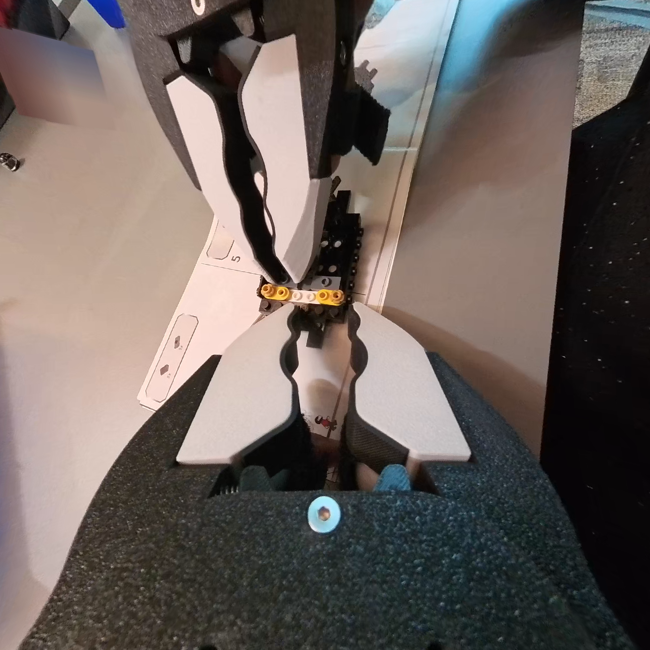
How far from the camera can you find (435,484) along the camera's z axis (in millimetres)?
58

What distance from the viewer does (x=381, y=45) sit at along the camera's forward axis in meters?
0.201

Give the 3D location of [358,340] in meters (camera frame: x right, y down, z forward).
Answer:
(0.012, 0.006, 0.102)

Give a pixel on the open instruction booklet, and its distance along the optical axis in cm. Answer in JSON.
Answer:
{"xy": [225, 306], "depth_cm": 17.1}

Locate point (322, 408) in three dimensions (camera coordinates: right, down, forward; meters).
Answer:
(-0.001, 0.042, 0.139)

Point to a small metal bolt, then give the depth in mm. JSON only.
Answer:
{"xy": [8, 161], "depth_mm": 273}

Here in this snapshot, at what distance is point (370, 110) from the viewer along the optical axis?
114 mm

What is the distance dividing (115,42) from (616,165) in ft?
1.579

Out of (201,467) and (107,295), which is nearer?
(201,467)

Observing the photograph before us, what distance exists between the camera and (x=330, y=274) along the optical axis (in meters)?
0.153

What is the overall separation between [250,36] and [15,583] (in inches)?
11.30

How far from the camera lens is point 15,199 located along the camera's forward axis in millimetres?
264

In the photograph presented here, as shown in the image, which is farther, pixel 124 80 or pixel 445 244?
pixel 124 80

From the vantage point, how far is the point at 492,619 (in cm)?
3.8

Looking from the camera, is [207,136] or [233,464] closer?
[233,464]

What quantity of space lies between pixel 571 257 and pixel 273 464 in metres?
0.163

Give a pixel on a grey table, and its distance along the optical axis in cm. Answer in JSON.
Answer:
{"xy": [88, 281], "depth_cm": 20.7}

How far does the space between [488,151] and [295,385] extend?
0.569ft

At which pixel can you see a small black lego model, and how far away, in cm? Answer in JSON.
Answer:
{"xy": [337, 253], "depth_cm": 15.5}

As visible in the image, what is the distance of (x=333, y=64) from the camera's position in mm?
85

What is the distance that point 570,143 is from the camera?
0.147 m
